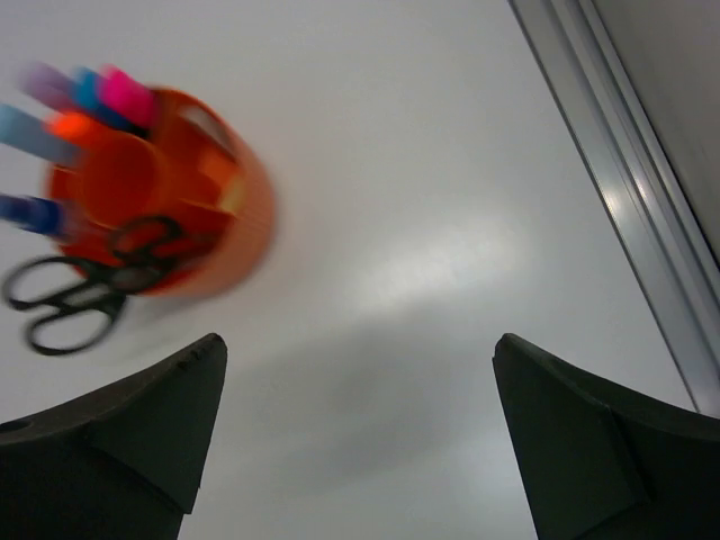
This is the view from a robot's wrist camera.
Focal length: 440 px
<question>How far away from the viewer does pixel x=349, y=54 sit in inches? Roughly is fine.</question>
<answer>approximately 15 inches</answer>
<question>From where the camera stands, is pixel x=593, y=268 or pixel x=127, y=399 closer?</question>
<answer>pixel x=127, y=399</answer>
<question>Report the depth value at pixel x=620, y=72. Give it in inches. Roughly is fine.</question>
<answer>approximately 15 inches</answer>
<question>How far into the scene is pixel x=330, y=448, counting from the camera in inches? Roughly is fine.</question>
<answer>approximately 15 inches</answer>
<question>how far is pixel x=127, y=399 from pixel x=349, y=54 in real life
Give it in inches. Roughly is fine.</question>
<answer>approximately 15 inches</answer>
